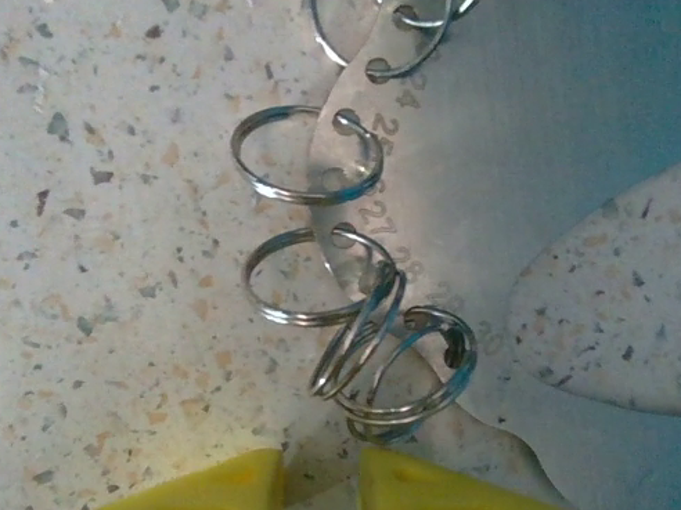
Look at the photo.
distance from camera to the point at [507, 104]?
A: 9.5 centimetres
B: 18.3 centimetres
A
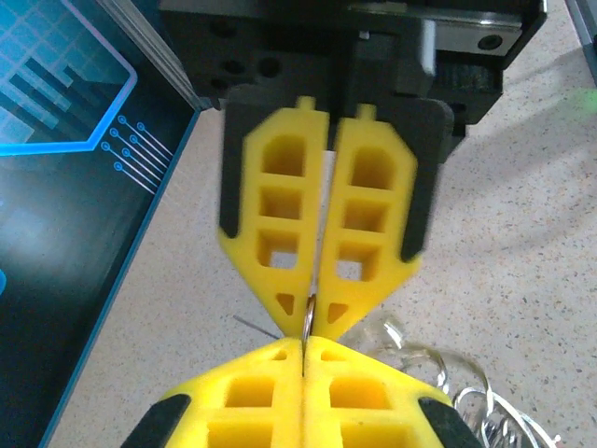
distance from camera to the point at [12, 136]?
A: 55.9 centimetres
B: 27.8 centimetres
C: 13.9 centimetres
A
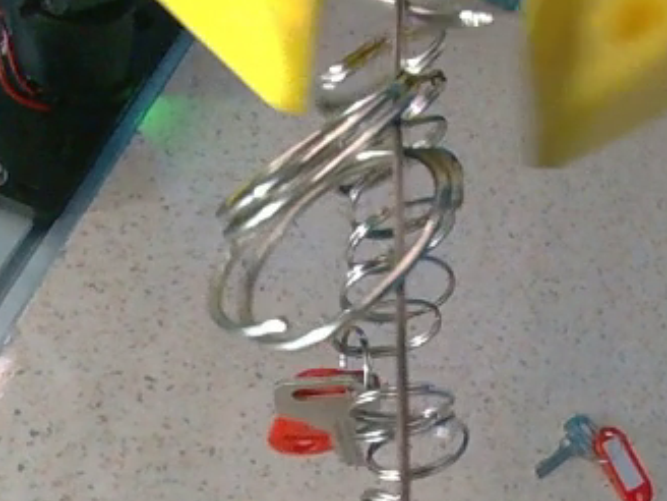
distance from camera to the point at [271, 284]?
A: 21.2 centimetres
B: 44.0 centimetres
B
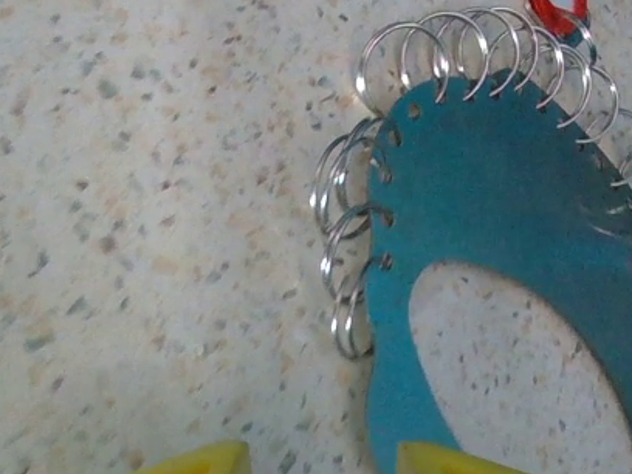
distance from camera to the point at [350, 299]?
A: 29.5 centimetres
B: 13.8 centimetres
B
